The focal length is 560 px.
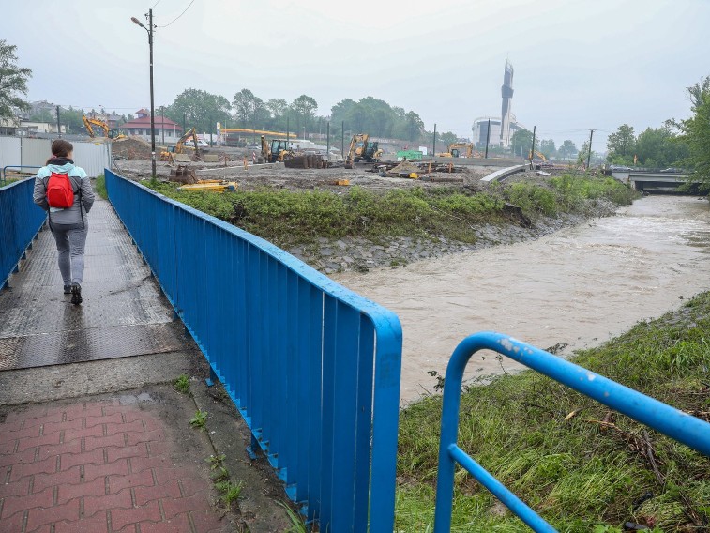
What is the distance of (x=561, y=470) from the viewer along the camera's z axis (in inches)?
152

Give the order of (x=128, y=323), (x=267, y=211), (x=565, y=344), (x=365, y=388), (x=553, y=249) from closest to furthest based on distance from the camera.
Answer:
(x=365, y=388) → (x=128, y=323) → (x=565, y=344) → (x=267, y=211) → (x=553, y=249)

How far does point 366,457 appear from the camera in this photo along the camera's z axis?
2062 mm

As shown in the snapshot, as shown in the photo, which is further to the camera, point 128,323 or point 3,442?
point 128,323

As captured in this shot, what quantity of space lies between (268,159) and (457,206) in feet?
106

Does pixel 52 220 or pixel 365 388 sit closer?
pixel 365 388

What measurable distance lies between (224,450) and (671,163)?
82.6m

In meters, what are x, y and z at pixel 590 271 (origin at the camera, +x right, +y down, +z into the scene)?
(6.39, 0.14, 14.97)

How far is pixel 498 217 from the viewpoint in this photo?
68.7ft

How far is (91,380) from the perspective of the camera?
4.53 metres

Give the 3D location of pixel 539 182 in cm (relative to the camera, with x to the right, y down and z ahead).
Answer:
(1175, -534, 3517)

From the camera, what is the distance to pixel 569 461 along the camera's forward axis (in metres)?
3.95

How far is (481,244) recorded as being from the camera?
18256mm

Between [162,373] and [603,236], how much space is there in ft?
70.8

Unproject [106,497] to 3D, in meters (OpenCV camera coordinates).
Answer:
(-1.34, 1.25, 3.05)

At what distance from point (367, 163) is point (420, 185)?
22735 mm

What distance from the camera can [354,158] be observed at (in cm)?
4617

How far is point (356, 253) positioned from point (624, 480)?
37.4 feet

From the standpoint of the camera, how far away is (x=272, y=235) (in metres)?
14.4

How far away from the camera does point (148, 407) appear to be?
4092 mm

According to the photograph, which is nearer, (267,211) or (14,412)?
(14,412)

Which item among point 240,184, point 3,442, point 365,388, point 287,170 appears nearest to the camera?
point 365,388

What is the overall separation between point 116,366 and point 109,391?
51cm
